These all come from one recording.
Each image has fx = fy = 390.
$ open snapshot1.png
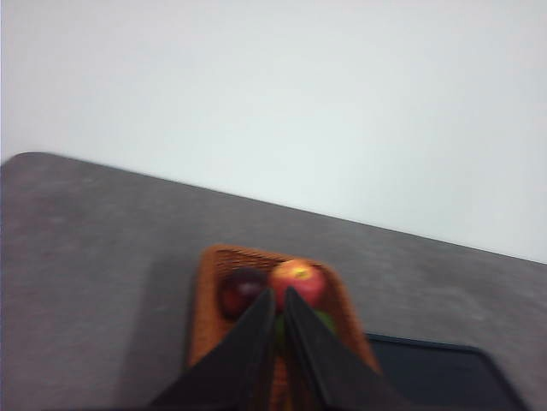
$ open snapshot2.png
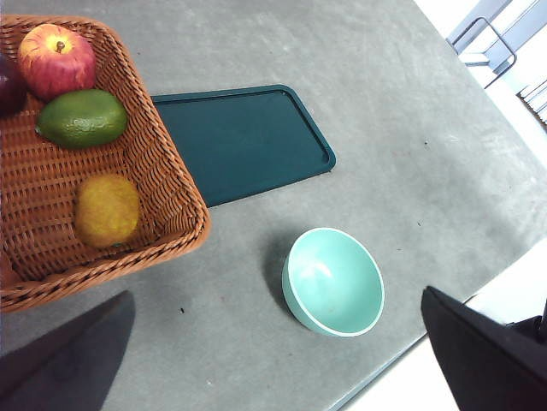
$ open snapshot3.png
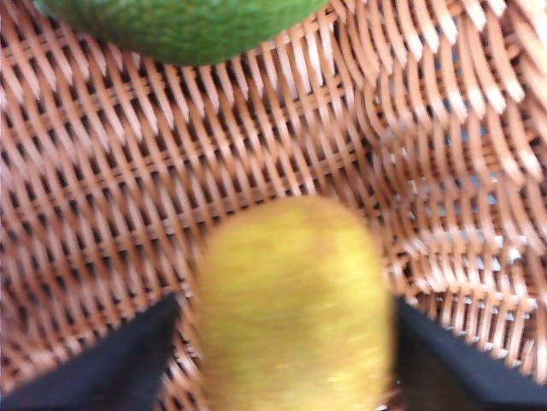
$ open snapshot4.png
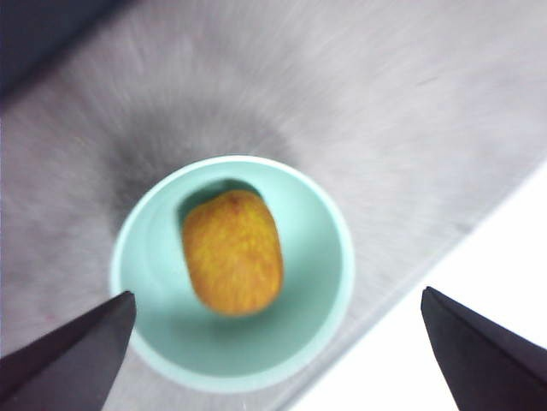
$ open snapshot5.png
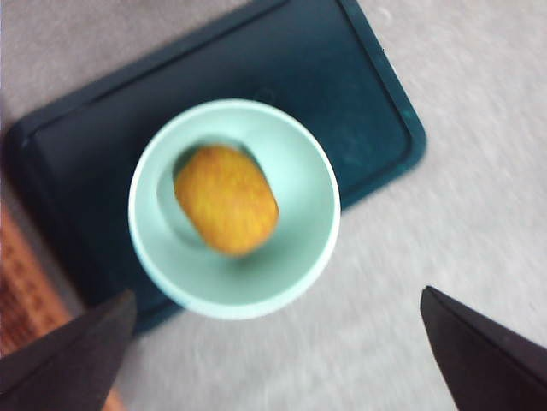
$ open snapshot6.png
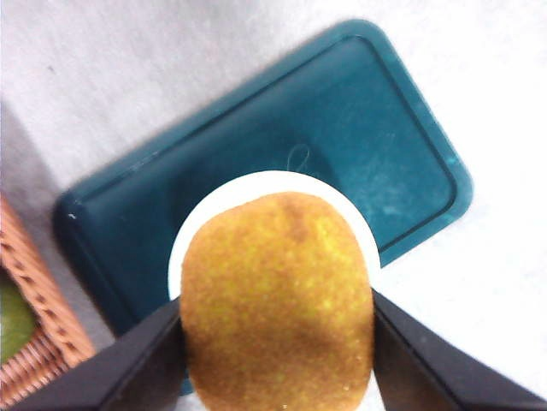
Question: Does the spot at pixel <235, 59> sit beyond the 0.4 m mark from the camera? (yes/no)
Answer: no

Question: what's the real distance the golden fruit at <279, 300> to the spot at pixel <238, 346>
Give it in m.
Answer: around 0.016 m

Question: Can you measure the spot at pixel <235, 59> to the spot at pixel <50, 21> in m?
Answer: around 0.136 m

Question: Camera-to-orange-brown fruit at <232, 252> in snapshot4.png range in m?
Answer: around 0.204 m

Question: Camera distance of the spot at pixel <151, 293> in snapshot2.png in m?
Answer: around 0.376 m

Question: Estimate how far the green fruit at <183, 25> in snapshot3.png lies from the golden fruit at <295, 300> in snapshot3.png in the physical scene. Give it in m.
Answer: around 0.069 m

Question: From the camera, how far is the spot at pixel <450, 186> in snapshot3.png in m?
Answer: around 0.114 m

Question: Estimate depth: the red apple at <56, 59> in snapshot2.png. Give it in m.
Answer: around 0.369 m

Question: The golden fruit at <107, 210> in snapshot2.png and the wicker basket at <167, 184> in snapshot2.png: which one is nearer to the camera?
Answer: the golden fruit

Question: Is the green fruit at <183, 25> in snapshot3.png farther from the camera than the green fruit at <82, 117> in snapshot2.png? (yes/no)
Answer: no

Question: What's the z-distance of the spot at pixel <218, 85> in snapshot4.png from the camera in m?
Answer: around 0.233 m

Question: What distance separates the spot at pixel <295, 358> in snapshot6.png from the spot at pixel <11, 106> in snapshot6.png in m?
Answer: around 0.288 m

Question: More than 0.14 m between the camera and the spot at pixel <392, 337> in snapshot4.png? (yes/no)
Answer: yes

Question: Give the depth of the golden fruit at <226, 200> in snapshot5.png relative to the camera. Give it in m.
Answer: around 0.237 m

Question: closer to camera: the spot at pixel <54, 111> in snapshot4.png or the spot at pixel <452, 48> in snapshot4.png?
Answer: the spot at pixel <54, 111> in snapshot4.png

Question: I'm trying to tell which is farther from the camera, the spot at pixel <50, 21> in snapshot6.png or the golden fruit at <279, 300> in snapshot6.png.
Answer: the spot at pixel <50, 21> in snapshot6.png

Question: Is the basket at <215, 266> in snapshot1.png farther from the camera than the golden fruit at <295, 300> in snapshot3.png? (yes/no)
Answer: yes

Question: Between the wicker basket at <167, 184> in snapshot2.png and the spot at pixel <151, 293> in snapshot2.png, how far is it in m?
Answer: around 0.108 m

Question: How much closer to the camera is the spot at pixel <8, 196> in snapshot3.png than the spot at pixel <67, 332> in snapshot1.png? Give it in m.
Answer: 0.276 m

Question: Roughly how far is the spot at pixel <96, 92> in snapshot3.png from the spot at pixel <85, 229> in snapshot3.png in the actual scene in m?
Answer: around 0.045 m

